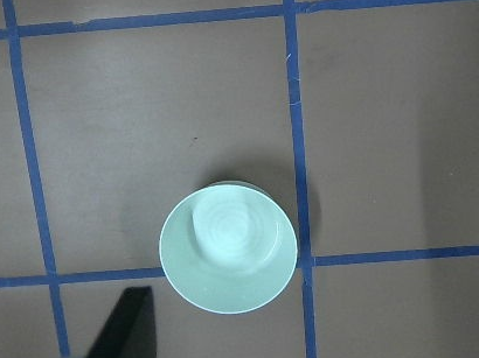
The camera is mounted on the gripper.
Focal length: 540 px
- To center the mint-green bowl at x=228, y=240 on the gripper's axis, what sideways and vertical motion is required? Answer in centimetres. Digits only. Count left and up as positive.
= (5.9, -10.7)
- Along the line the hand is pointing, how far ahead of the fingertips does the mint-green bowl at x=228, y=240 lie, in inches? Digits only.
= 13.2
